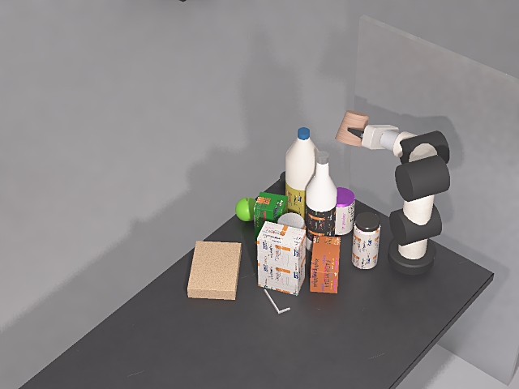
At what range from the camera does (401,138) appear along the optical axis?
2411mm

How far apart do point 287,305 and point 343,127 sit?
514 millimetres

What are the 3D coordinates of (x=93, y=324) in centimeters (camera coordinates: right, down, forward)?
(-57.3, 45.0, 328.4)

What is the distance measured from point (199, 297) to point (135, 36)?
253.6 cm

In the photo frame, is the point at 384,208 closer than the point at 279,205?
No

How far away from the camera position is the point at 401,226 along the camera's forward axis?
2.303m

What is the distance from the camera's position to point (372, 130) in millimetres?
2431

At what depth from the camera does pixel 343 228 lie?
2469mm

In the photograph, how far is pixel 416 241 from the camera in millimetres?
2322

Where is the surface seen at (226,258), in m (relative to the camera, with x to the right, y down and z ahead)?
(-0.083, 0.160, 2.391)

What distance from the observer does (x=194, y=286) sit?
232.3 cm

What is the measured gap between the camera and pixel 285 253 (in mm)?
2252

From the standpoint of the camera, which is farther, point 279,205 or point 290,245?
point 279,205

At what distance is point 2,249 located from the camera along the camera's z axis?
3560 mm

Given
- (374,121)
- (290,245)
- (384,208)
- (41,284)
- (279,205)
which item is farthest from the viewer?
(41,284)

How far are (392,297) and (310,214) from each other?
0.287 meters

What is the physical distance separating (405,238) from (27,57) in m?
2.741
